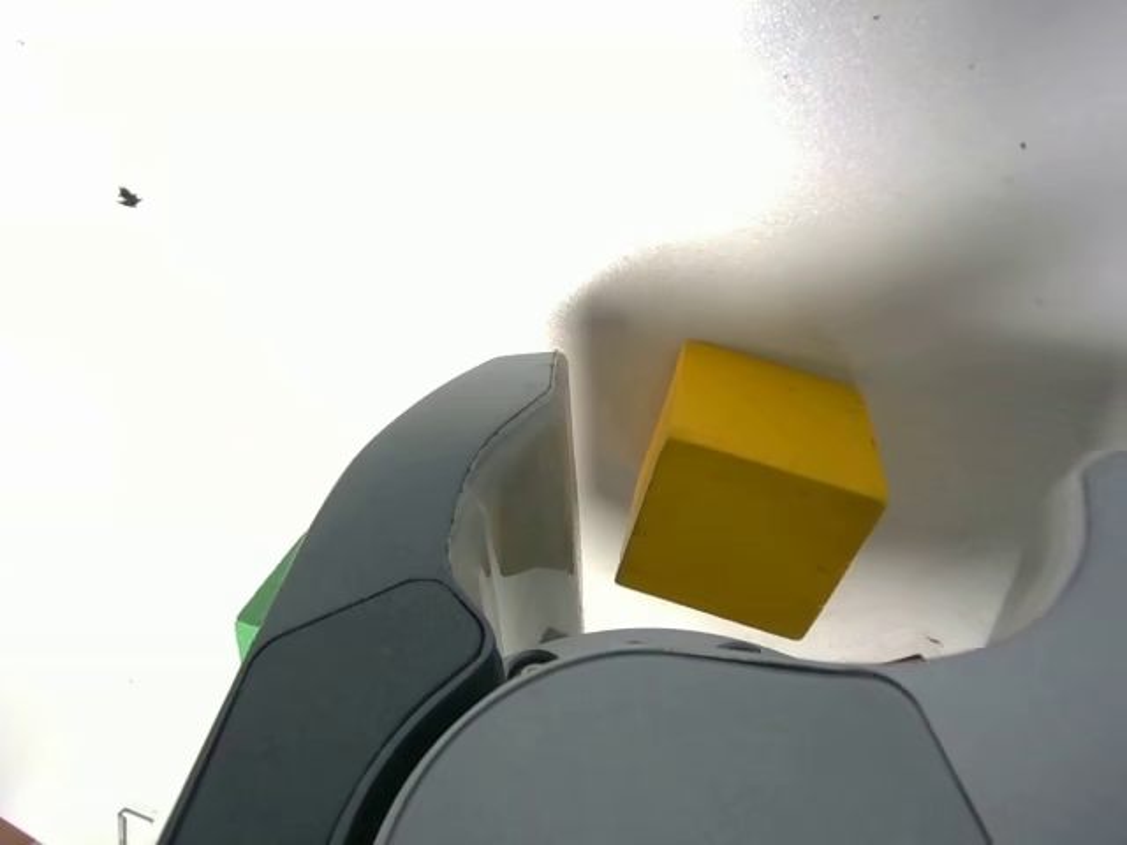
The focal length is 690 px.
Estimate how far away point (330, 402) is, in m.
0.189
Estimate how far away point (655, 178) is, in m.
0.137
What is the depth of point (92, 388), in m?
0.209
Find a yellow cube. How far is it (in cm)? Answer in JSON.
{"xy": [761, 493], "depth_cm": 12.3}
